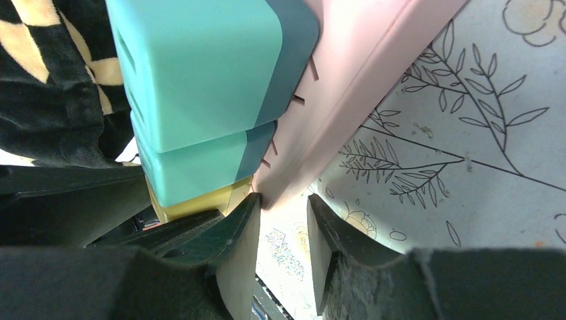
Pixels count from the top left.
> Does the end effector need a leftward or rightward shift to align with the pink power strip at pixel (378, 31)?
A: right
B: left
A
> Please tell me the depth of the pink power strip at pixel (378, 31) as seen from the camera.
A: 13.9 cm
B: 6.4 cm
B
